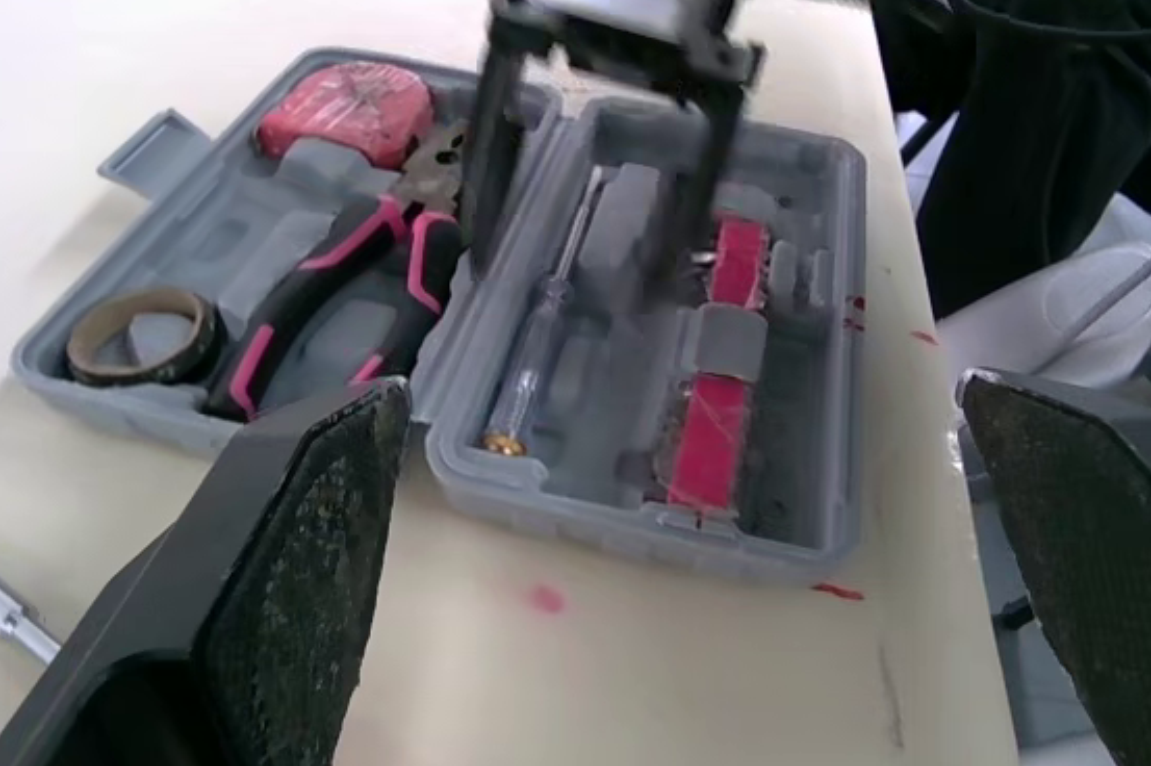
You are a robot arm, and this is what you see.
Given a maximum jaw aperture of 30 mm, is the tape roll too wide to be grasped between the jaws?
(1) Yes
(2) No
(1)

Hey, the place where the tape roll at (113, 315) is: how would the grey moulded plastic tool case at (232, 219) have to move to get there, in the camera's left/right, up/down and forward/back?
(1) 13 mm left, then 35 mm up, then 50 mm back
(2) 13 mm left, then 35 mm down, then 50 mm back
(2)

